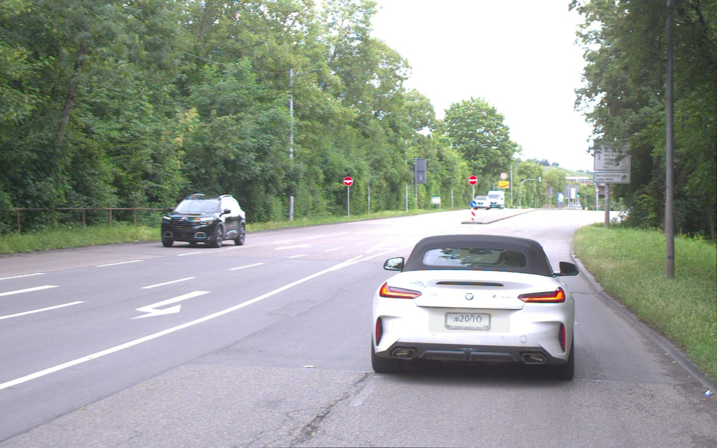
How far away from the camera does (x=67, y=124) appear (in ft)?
135

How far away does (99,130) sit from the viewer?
156 ft

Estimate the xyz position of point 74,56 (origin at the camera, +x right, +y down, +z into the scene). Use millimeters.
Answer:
(-7804, -4484, 35516)

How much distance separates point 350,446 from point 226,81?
4964 centimetres

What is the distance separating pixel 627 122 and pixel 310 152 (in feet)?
67.4

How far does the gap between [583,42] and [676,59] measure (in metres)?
42.9

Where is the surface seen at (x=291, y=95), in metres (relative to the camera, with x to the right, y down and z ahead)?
(-2.97, -5.70, 58.89)

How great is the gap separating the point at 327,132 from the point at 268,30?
1742 cm

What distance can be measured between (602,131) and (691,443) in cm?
5236

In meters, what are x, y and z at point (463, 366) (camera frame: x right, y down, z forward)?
(0.90, 1.23, 10.76)

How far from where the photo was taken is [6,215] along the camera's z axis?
36.0 meters

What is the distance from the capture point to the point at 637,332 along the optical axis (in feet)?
55.6

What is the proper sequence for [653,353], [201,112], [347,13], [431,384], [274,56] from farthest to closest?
[347,13]
[274,56]
[201,112]
[653,353]
[431,384]

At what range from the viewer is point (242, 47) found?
199 ft

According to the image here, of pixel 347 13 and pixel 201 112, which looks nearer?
pixel 201 112

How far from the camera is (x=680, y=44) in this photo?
97.0 feet

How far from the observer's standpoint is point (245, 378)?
11.5 meters

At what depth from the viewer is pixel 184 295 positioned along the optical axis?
21462mm

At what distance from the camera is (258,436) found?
8.60 meters

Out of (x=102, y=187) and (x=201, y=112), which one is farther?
(x=201, y=112)

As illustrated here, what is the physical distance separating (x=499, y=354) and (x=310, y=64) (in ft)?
202

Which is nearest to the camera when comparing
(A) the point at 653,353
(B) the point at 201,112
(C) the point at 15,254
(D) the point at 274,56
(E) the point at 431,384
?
(E) the point at 431,384

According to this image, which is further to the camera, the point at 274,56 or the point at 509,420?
the point at 274,56
